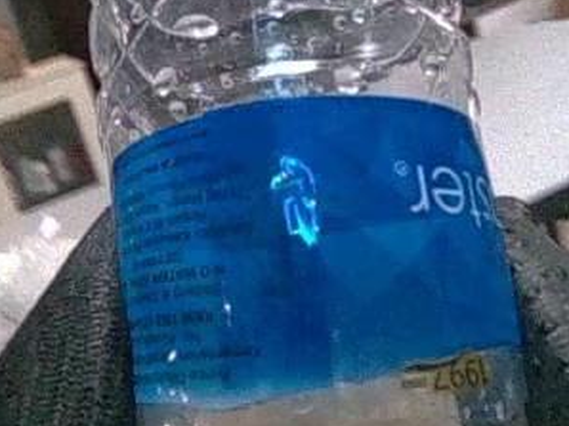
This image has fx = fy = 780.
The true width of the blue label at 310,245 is 25 millimetres.
